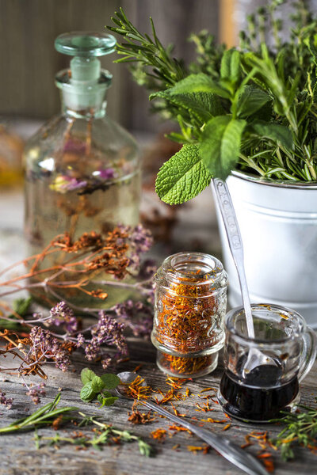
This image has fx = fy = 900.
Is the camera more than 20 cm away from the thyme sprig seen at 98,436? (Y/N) Y
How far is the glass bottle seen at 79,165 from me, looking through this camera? Approximately 61 cm
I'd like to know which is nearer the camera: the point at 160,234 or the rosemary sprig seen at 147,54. The rosemary sprig seen at 147,54
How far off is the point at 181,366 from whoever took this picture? Approximately 55 cm
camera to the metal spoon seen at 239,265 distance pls Approximately 52 cm
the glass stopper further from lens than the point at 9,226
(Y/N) N
